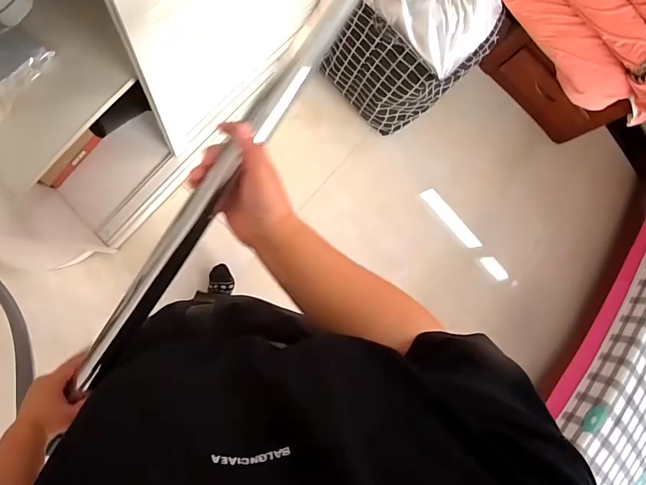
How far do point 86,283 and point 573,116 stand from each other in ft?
5.904

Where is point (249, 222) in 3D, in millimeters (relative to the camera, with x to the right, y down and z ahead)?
(-77, -21, 462)

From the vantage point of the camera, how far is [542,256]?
5.492ft

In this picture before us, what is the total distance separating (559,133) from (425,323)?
1.489 metres

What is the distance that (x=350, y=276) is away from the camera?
0.429 meters

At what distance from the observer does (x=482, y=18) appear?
1116 millimetres

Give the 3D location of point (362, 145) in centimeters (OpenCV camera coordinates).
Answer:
(14.0, -32.2, 149.2)

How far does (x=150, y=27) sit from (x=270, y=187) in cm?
38.9

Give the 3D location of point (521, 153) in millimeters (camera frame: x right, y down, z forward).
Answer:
(905, -362, 1822)

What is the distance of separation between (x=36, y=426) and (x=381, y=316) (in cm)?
42.0

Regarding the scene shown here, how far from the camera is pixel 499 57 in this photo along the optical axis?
1.592 meters

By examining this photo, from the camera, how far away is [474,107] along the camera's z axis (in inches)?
75.18

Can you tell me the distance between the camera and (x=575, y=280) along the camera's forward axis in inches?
63.78

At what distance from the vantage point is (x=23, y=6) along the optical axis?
1.283 feet

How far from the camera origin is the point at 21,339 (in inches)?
36.21

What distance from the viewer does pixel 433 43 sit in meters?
1.081
